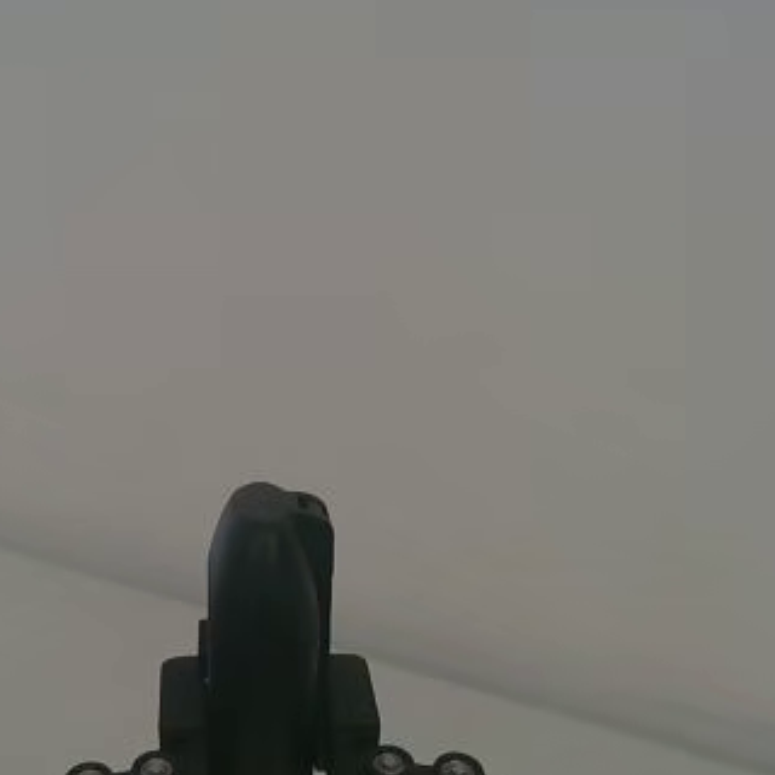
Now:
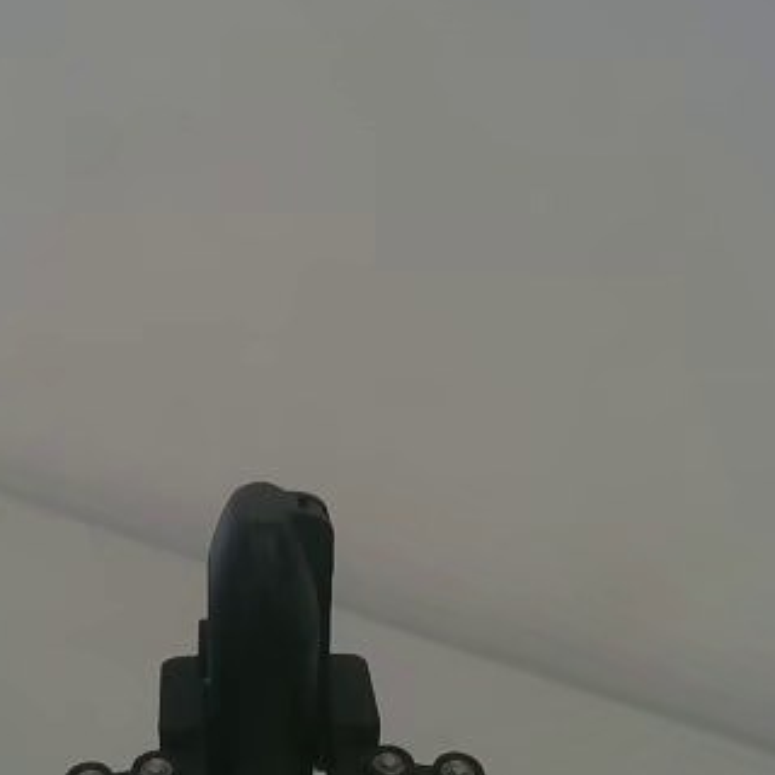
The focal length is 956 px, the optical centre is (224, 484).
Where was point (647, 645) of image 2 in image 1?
[539, 649]
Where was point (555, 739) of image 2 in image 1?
[459, 735]
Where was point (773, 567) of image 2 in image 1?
[635, 579]
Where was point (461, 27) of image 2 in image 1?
[352, 131]
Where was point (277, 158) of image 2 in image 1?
[202, 238]
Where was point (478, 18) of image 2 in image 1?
[365, 123]
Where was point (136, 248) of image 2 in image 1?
[82, 315]
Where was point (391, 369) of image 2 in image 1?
[310, 418]
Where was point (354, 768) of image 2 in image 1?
on the gripper
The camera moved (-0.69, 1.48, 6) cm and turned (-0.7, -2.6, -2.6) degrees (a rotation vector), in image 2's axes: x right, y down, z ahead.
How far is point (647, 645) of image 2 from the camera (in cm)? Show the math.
Match in image 1: (539, 649)
Lens distortion: small
Without the rotation = (539, 649) rotated by (0.7, 2.6, 2.6) degrees = (579, 655)
Disparity in x = 579 - 647 = -68 px
Pixels from centre = 579 - 224 = 355 px
Depth = (focal length * move right - pixels from centre * move ahead) / disparity = (956 * (-0.69) - 355 * 6) / (-68) = (-659.64 - 2130) / (-68) = -2789.64 / (-68) = 41.0 cm
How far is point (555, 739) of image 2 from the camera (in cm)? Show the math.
Match in image 1: (459, 735)
Lens distortion: small
Without the rotation = (459, 735) rotated by (0.7, 2.6, 2.6) degrees = (493, 737)
Disparity in x = 493 - 555 = -62 px
Pixels from centre = 493 - 224 = 269 px
Depth = (focal length * move right - pixels from centre * move ahead) / disparity = (956 * (-0.69) - 269 * 6) / (-62) = (-659.64 - 1614) / (-62) = -2273.64 / (-62) = 36.7 cm
